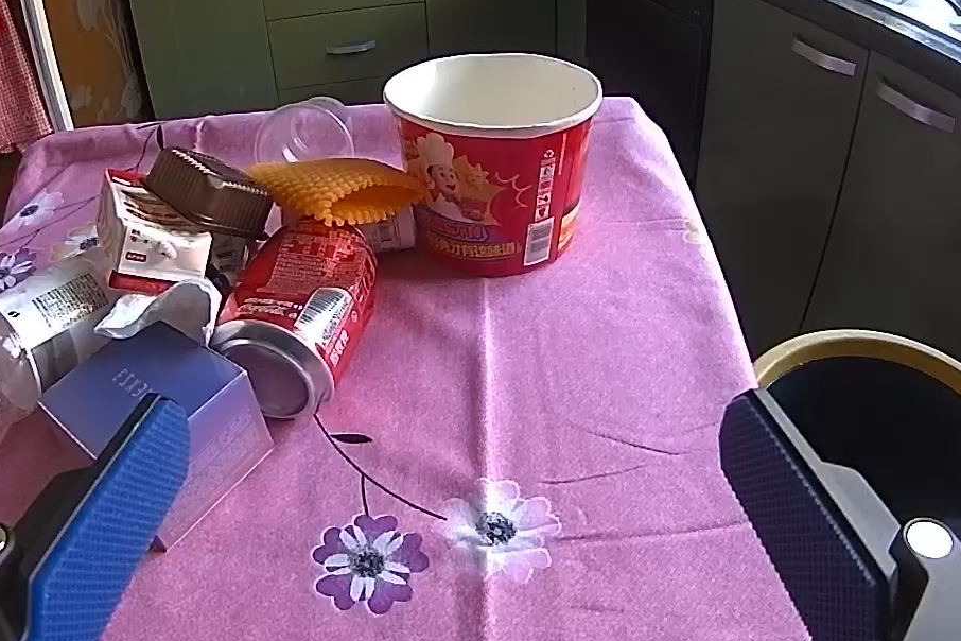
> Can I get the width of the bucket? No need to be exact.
4in
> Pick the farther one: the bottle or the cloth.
the bottle
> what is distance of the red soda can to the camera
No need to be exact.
12in
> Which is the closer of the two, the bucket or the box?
the box
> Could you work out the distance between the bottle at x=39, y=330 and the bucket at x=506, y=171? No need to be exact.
10in
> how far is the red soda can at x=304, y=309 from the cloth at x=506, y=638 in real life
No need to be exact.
7in
